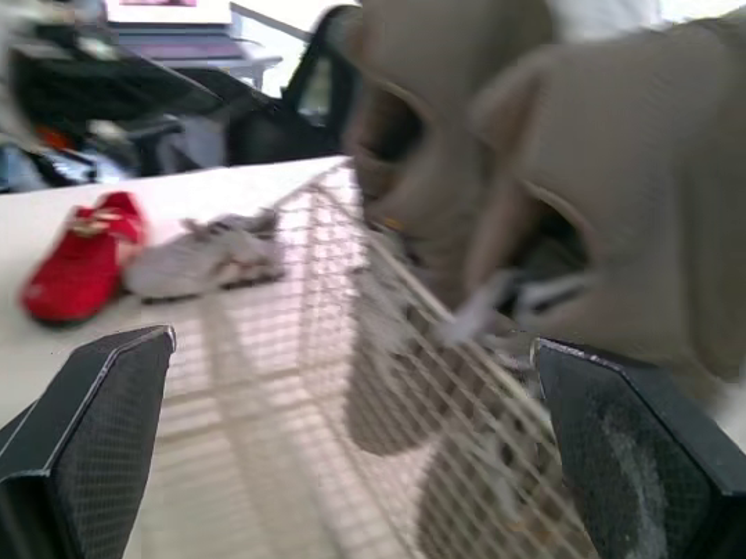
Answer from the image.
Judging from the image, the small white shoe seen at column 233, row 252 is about 6 in long.
